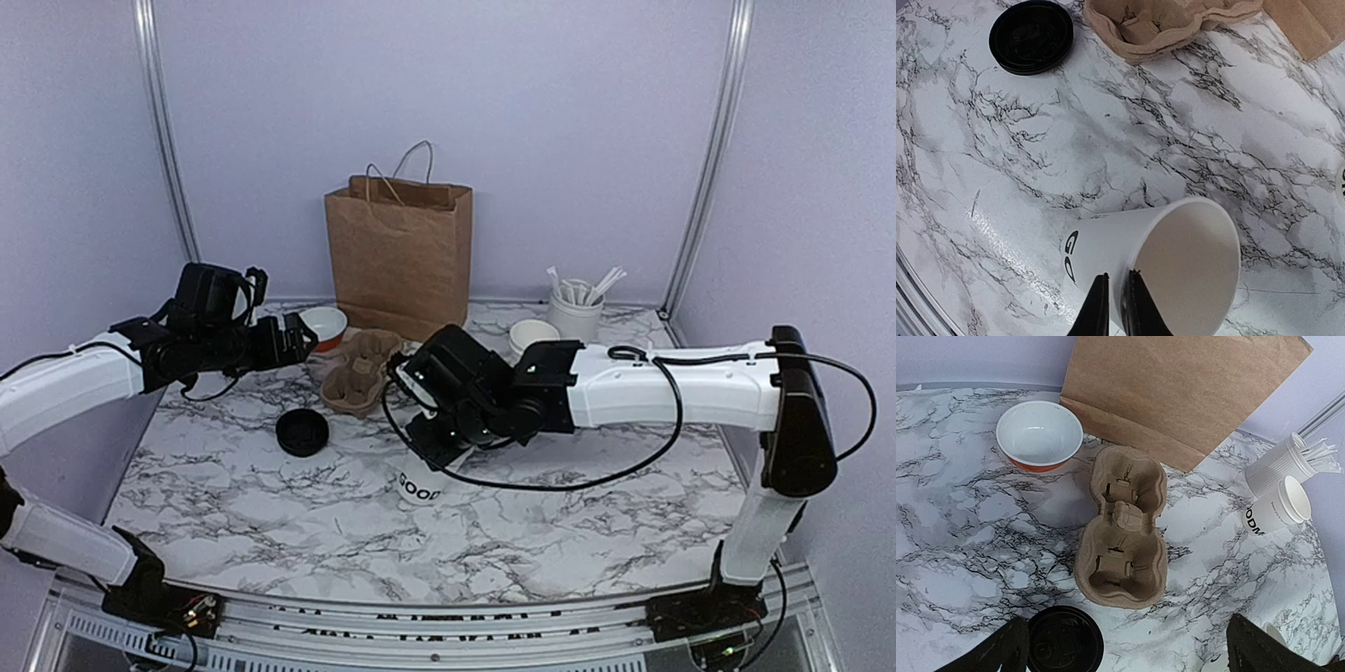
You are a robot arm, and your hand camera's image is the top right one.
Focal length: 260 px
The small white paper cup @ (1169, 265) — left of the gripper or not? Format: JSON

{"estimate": false}

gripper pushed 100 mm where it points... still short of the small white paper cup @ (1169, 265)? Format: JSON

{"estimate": false}

